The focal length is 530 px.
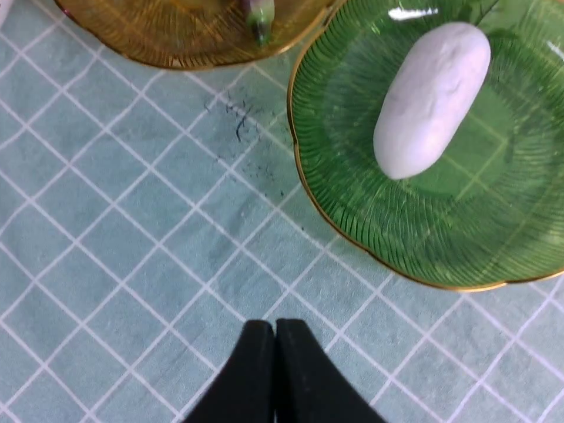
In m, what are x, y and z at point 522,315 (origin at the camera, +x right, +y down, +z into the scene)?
(0.173, 0.075, 0.392)

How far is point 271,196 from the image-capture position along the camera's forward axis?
0.405 metres

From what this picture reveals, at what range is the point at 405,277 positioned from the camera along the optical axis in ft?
1.189

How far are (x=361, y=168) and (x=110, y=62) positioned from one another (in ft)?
0.710

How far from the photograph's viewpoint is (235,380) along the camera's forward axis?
0.287ft

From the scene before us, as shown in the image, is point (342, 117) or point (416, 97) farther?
point (342, 117)

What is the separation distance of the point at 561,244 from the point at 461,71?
0.139m

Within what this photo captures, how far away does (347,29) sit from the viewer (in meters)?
0.409

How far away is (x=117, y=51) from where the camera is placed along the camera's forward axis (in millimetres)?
394

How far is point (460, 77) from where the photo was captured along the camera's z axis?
14.76 inches

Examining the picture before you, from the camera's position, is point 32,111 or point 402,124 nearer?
point 402,124

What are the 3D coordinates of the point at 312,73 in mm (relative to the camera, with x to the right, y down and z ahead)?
(23, -103, 401)

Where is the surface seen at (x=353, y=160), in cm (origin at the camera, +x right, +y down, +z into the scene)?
(5.5, -3.9, 41.1)

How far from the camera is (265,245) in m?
0.396

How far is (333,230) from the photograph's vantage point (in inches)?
15.85

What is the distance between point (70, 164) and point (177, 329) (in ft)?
0.499

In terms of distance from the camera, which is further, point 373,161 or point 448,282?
point 373,161

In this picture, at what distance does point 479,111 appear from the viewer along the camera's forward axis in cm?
42.5

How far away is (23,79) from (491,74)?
1.209 ft

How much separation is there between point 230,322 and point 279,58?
20.8 cm

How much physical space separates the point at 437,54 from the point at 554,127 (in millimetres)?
115
